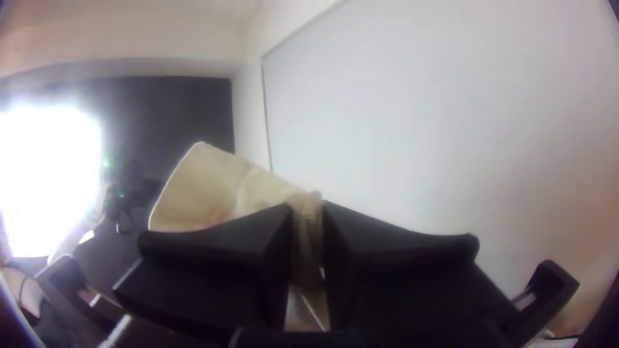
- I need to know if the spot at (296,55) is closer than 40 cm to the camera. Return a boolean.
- False
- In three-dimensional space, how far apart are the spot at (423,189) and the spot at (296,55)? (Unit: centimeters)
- Straight line: 82.0 cm.
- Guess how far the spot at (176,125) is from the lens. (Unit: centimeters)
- It's about 143.0 cm away.
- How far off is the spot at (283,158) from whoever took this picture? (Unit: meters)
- About 1.163 m.
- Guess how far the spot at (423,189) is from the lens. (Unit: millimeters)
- It's about 633 mm away.
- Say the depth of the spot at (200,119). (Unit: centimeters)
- It's about 155.9 cm away.
